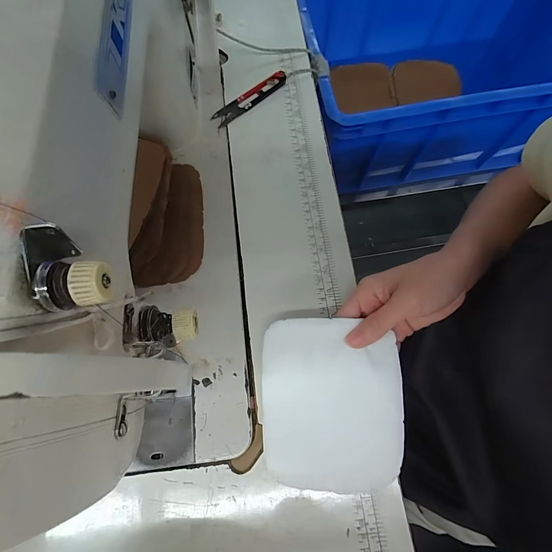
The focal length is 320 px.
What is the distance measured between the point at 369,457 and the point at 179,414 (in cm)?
16.7

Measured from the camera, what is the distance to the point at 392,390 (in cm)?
25.9

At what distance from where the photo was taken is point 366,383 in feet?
0.851

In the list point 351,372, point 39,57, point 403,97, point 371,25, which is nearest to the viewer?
point 39,57

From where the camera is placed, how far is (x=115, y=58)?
6.42 inches

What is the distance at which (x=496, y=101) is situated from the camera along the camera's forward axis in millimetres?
451

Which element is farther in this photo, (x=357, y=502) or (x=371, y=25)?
(x=371, y=25)

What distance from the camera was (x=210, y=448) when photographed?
0.273 m

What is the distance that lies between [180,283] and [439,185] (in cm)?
58.3

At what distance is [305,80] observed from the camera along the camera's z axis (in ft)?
1.315

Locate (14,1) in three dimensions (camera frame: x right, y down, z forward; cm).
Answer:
(-10.4, -11.0, 12.6)

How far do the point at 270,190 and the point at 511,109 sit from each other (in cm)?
42.5

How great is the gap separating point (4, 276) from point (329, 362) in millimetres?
221

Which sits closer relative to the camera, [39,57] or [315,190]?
[39,57]

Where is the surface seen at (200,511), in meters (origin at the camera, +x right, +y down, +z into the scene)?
(-0.062, 0.194, 0.259)

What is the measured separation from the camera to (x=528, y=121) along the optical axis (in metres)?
0.519

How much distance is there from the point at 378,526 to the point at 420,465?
16.7cm

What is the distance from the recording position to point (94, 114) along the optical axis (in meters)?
0.145

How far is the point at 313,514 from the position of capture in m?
0.259

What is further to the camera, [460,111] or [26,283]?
[460,111]

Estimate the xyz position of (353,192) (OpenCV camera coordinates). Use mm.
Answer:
(152, -164, 620)

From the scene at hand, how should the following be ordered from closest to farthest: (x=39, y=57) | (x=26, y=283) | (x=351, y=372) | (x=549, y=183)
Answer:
(x=26, y=283) < (x=39, y=57) < (x=351, y=372) < (x=549, y=183)

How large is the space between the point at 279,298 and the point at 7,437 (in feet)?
0.779
